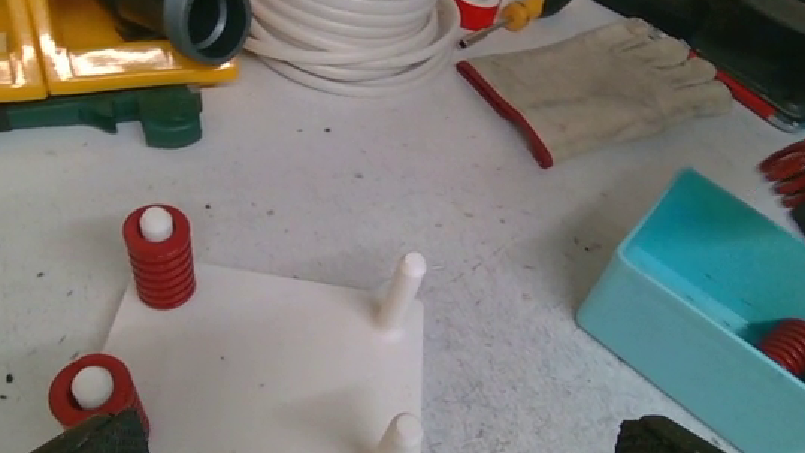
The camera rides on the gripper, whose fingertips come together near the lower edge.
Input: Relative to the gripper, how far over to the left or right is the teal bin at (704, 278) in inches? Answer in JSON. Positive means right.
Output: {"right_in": 8.4}
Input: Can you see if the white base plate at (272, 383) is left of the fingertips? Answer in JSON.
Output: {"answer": true}
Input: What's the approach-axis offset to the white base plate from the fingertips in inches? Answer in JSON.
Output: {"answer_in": 6.2}
